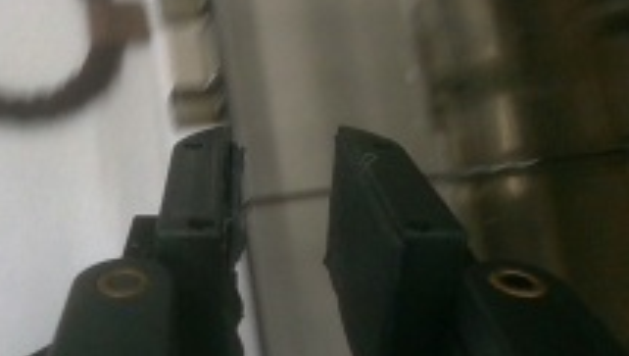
Let me check the distance from pixel (204, 254) to pixel (189, 316). Give it in inches. Answer in JSON. Answer: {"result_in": 0.3}
Need the closer of pixel (260, 316) and pixel (189, 316) to the camera. Answer in JSON. Answer: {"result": "pixel (189, 316)"}
Which is further into the scene, pixel (465, 310) or pixel (277, 230)? Answer in JSON. Answer: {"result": "pixel (277, 230)"}
How far off is pixel (548, 283) from whoever took this picture? Give it in inches. Answer in JSON. Answer: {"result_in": 3.0}
Has pixel (204, 254) got more than 6.6 inches of space between it and the camera? Answer in JSON. Answer: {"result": false}
If I'm looking through this camera, how far away is pixel (354, 275)? Give it in inches. Answer in JSON. Answer: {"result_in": 3.6}
Length of the straight line joining pixel (260, 316) and pixel (354, 275)? Give it in inches. Answer in JSON. Answer: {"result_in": 3.8}
